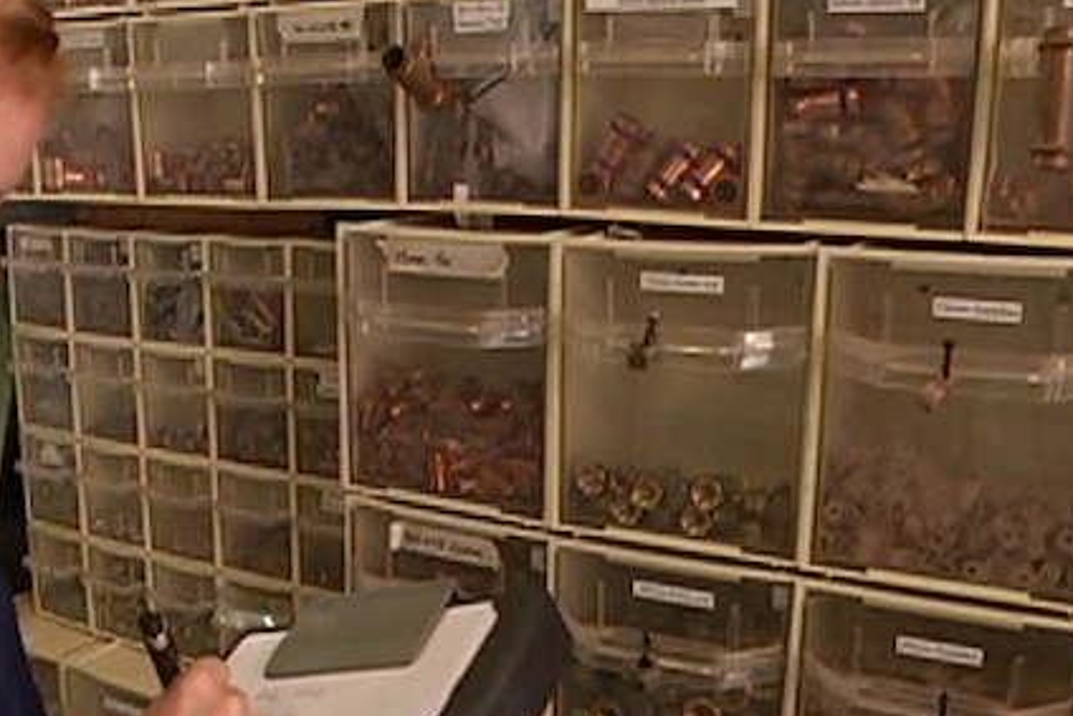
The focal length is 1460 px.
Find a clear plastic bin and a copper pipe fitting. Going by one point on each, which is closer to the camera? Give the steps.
Clear plastic bin: at (973, 421), depth ≈ 110.8 cm
Copper pipe fitting: at (1056, 97), depth ≈ 97.5 cm
Compare the depths: 97.5 < 110.8
Answer: copper pipe fitting
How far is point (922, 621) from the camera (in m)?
1.114
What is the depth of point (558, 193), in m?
1.208
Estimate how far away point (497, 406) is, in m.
1.280
